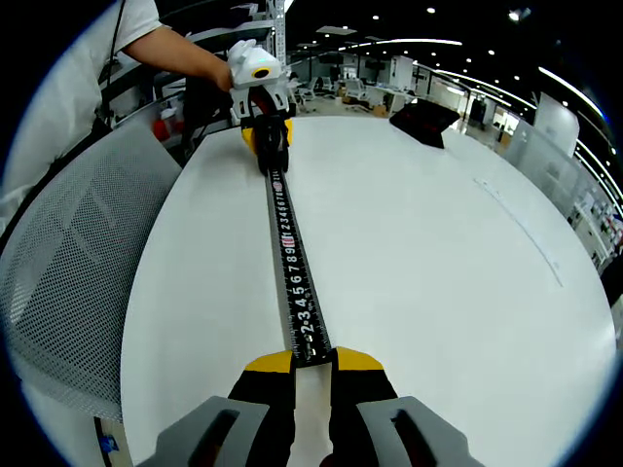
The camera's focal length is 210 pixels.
A string stretched from the surface at (381, 103) to the surface at (356, 320) would measure 425.5 cm.
The z-distance from the camera to the surface at (356, 320) is 14.3 cm.
The estimated depth of the surface at (300, 320) from the camera is 12.8 cm.
The Euclidean distance from the surface at (288, 169) to the surface at (274, 198) measures 8.6 cm.
Going straight from the surface at (300, 320) to the surface at (334, 261) covers 6.6 cm.
The surface at (349, 365) sits 8.7 cm from the camera.
The z-distance from the camera to the surface at (334, 261) is 17.8 cm.
